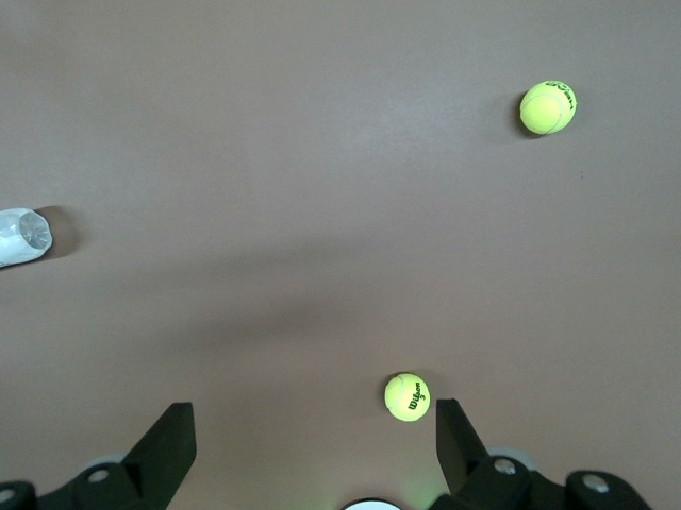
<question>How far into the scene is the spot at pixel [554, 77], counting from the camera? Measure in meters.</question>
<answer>0.565 meters</answer>
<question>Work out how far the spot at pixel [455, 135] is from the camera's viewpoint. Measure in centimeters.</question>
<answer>58.3 centimeters</answer>
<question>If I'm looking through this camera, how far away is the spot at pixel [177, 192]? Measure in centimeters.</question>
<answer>60.6 centimeters</answer>
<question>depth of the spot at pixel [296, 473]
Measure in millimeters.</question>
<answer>692 millimeters</answer>
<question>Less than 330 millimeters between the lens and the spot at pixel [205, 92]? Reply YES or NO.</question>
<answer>NO</answer>
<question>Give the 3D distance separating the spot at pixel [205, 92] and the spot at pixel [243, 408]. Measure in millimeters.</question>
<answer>490 millimeters</answer>
